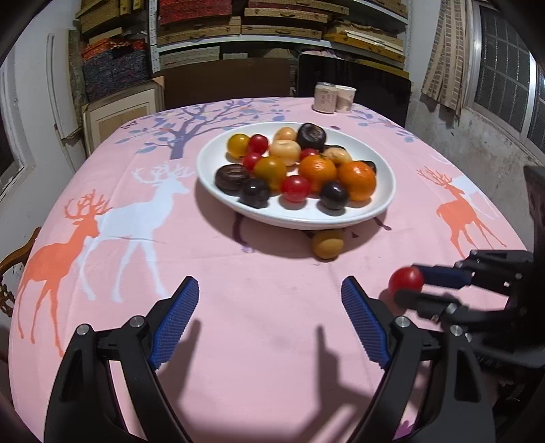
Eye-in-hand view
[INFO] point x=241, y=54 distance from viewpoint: 40.3 inches
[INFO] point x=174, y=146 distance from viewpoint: 13.6 inches
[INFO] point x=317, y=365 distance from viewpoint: 4.8 inches
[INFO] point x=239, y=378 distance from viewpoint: 4.4 inches
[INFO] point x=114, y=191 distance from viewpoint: 9.6 inches
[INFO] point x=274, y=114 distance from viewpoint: 19.2 inches
